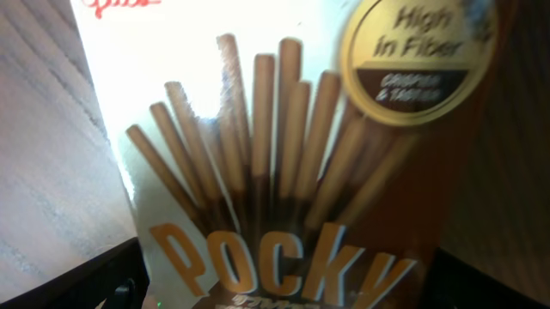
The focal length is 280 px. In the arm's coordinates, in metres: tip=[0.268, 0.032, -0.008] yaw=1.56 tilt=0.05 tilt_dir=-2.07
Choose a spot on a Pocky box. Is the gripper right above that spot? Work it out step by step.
Pocky box: at (279, 102)
Where the gripper would land: (274, 253)
Offset right in the image: about 0.002 m
Offset up in the image: about 0.057 m
Image right, in the arm's axes = (cos(yaw), sin(yaw)) = (cos(1.56), sin(1.56)) = (0.011, 1.000)
Image up, in the arm's axes = (-sin(yaw), cos(yaw)) = (-1.000, 0.011)
Move = offset right * image right + offset up * image up = 0.002 * (0.011, 1.000) + 0.057 * (-1.000, 0.011) = (-0.057, 0.003) m
Goal = tip + move = (0.268, 0.032) + (-0.057, 0.003) = (0.211, 0.035) m
Distance to move = sqrt((-0.057)^2 + 0.003^2) = 0.057 m
Lined up (within 0.02 m)? 0.057 >= 0.02, so no
